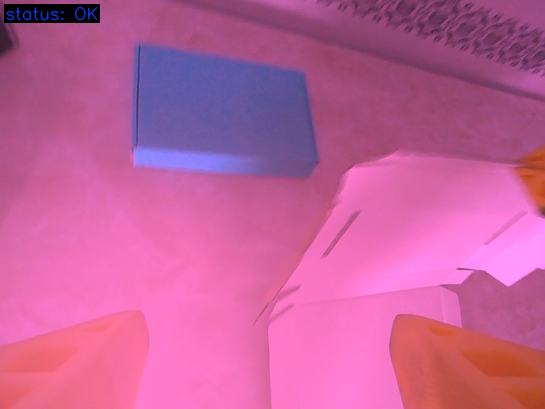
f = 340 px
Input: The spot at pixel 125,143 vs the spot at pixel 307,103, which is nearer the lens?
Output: The spot at pixel 125,143, it seems.
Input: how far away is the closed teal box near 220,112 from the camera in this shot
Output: Depth: 0.356 metres.
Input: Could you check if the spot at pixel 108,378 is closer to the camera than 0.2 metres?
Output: Yes
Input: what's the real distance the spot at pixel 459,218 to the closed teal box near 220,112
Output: Around 0.247 metres, point to point.
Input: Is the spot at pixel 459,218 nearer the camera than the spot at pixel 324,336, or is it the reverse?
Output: Going with the spot at pixel 459,218.
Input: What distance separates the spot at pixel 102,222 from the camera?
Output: I'd estimate 0.306 metres.
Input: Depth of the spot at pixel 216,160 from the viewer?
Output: I'd say 0.343 metres.
